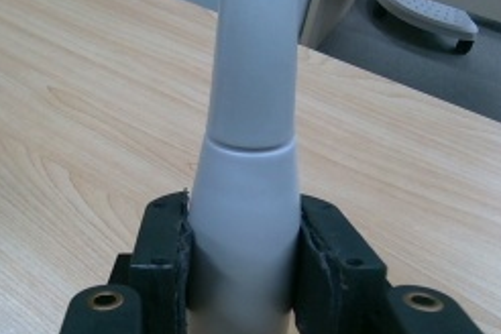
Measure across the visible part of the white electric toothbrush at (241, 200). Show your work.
Real size ≈ 2.1 cm
Edge pixels: (192, 200), (298, 202)
Size in pixels = √((298 - 192)² + (202 - 200)²) = 106 px
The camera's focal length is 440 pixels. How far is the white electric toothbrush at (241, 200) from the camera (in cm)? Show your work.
Distance = focal length · real size / size in pixels = 440 · 2.1 / 106 = 8.7 cm
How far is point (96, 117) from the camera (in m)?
0.304
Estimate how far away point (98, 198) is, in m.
0.259
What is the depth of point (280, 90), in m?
0.077
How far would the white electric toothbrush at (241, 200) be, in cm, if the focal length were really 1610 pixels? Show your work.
Distance = focal length · real size / size in pixels = 1610 · 2.1 / 106 = 31.9 cm
